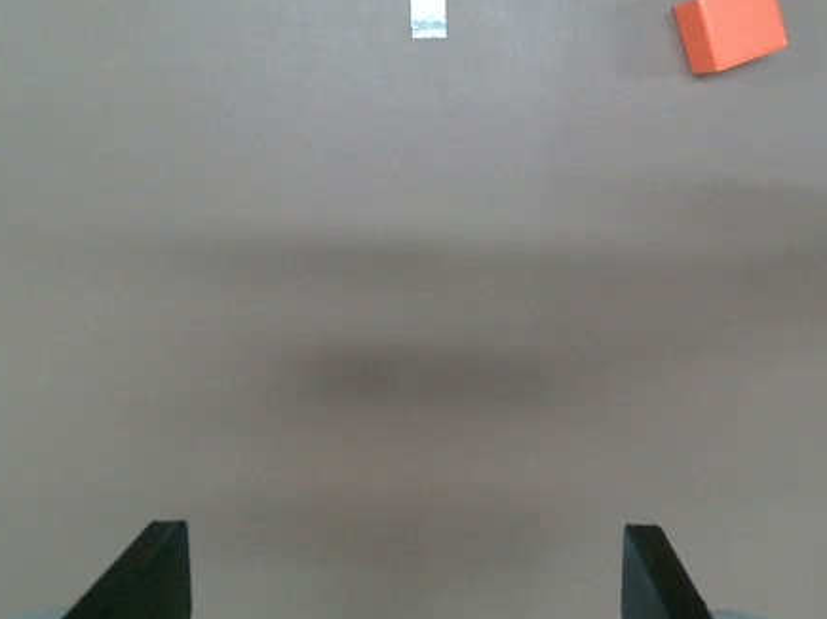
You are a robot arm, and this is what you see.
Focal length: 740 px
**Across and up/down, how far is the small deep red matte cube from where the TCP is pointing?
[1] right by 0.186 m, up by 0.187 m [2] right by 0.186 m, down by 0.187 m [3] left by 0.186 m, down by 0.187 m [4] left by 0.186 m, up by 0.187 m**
1

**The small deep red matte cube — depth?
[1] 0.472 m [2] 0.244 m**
1

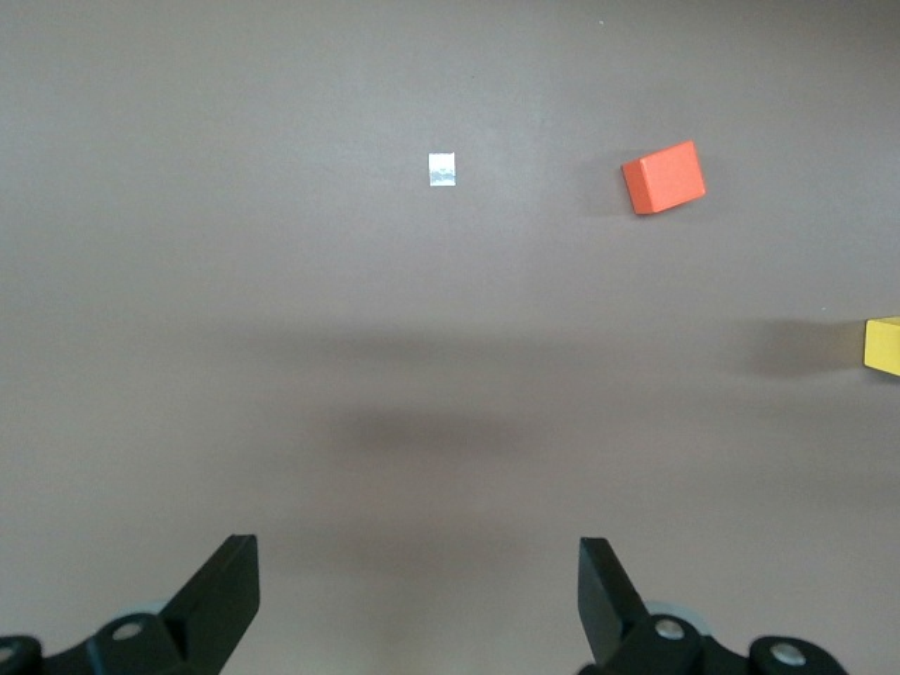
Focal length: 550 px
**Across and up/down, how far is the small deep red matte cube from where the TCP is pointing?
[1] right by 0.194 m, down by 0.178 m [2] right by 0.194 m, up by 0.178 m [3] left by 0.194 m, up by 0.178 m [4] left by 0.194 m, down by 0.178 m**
2

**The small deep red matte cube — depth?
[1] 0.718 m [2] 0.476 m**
2

